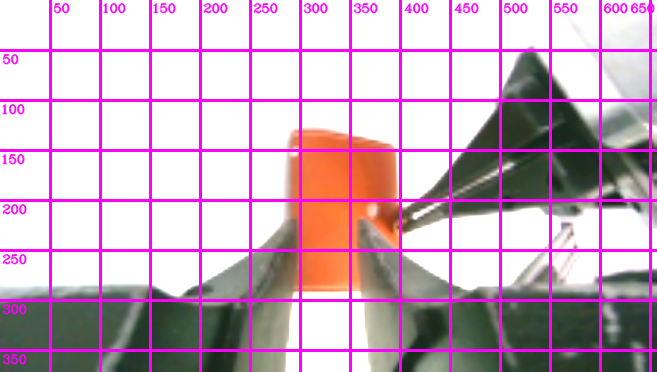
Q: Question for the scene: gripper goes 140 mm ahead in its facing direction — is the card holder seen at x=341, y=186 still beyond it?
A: no
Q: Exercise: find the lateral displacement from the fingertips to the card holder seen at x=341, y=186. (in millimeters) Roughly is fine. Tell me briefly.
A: Maybe 9 mm to the right.
